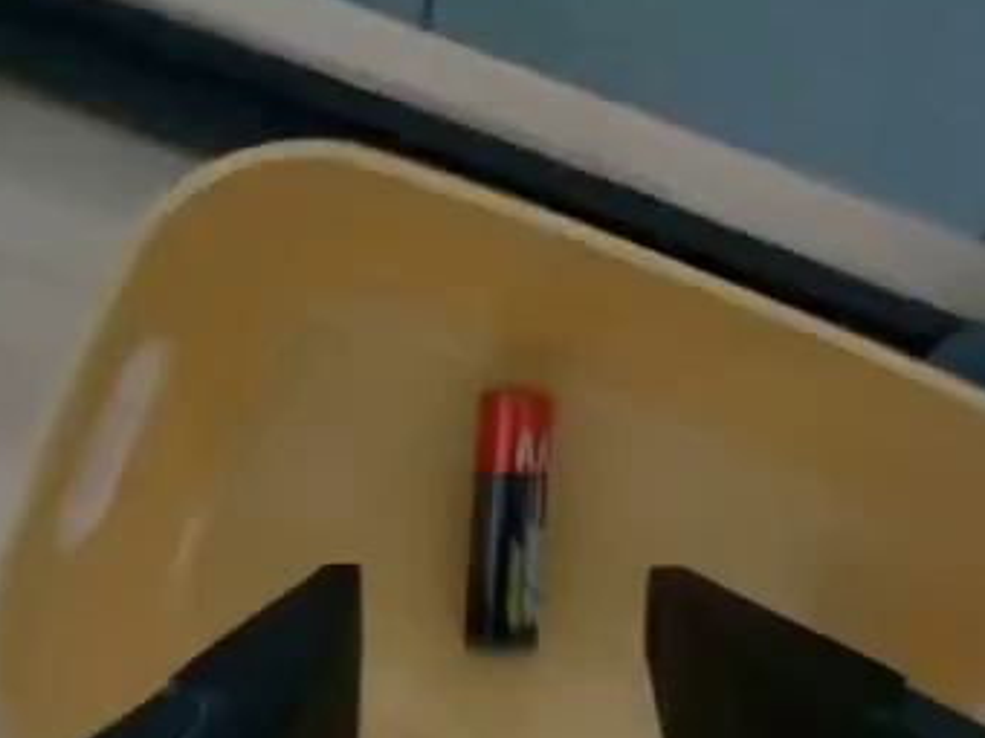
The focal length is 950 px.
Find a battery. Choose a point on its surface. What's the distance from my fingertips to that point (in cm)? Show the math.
Where the fingertips would meet: pixel (496, 605), depth ≈ 10.9 cm
Battery: pixel (514, 513), depth ≈ 17.6 cm
Ahead = object depth − fingertip depth = 17.6 − 10.9 = 6.7 cm
Right of the fingertips ≈ 1.0 cm
Down from the fingertips ≈ -0.6 cm
Distance = √(ahead² + right² + down²) = √(6.7² + 1.0² + (-0.6)²) = 6.8 cm
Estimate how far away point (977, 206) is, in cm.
21.0
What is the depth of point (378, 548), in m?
0.18
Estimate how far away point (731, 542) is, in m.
0.18
